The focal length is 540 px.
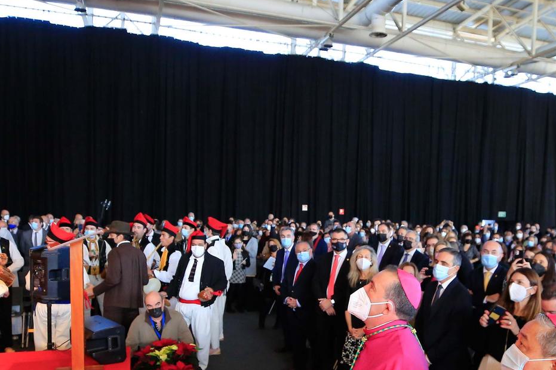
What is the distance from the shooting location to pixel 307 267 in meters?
6.60

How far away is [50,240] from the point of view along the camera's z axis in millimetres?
5313

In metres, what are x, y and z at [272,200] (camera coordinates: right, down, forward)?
(-0.12, 0.51, 15.98)

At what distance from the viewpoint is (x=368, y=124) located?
16.9 m

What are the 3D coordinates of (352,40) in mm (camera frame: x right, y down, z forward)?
(1842, -3432, 13479)

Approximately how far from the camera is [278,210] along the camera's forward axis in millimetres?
15878

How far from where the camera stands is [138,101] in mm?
15114

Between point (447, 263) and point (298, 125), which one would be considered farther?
point (298, 125)

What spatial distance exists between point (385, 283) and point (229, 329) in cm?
700

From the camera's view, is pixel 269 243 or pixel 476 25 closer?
pixel 269 243

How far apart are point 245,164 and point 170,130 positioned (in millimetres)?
2210

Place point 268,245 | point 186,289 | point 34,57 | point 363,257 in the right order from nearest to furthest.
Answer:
point 363,257 < point 186,289 < point 268,245 < point 34,57

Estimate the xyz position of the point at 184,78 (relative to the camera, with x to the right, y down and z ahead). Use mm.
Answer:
(-2448, -2791, 15409)

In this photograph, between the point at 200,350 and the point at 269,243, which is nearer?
the point at 200,350

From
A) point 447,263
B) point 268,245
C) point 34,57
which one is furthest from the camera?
point 34,57

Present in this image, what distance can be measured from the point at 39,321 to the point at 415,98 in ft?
47.2

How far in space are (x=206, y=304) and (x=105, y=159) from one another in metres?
9.68

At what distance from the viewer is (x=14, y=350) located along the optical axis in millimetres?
6260

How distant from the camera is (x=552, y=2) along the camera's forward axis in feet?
45.4

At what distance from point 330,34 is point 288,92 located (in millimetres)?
3594

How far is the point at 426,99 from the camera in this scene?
17.4 meters

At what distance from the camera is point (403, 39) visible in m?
13.8

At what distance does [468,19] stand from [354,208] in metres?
6.18
